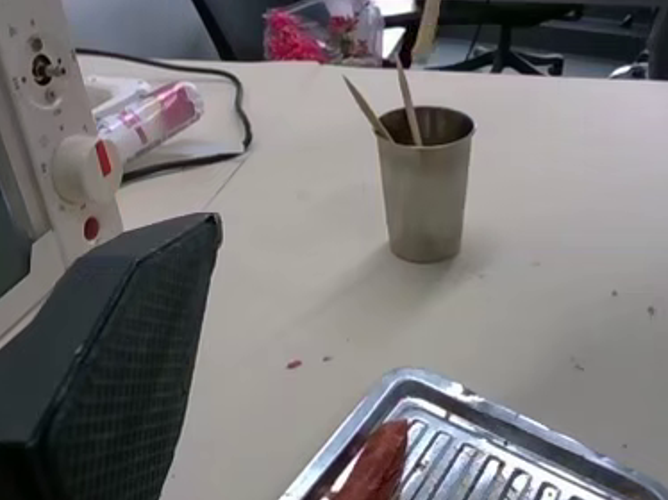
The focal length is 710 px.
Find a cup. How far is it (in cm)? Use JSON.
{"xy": [424, 177], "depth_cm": 41.4}
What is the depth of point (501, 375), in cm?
35.0
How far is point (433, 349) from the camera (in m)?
0.370
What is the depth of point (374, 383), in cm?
33.5
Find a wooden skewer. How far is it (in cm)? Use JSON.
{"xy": [417, 134], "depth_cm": 43.9}
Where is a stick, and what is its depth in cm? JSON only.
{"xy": [381, 129], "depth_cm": 42.2}
